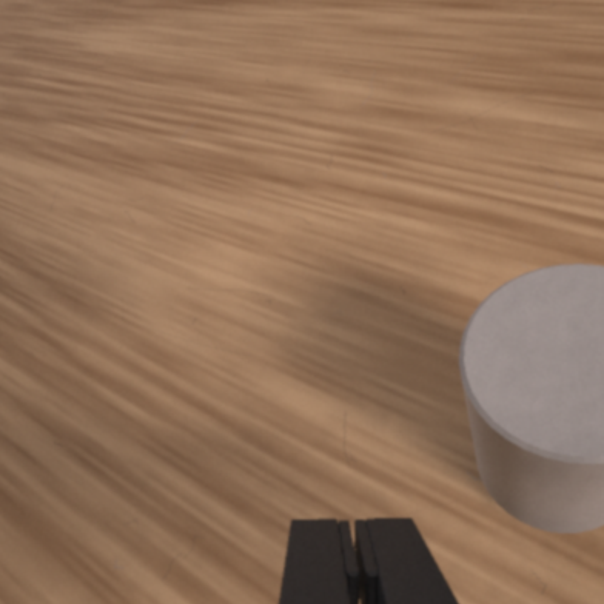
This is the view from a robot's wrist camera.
Prompt: Where along the depth axis is the cylinder at pixel (577, 390), counting from the camera (inches)?
Response: about 4.2 inches

Prompt: Looking at this photo, what's the depth of the point at (250, 567) (inches)?
Response: about 6.8 inches

Prompt: i need the depth for the point at (530, 56)
Answer in inches.
Response: about 9.9 inches

Prompt: Find the distance between the point at (197, 57) and the camera. Answer in inches.
Response: about 13.0 inches

Prompt: ok so the point at (415, 124) and the point at (543, 305), which one is further away from the camera in this shot
Response: the point at (415, 124)

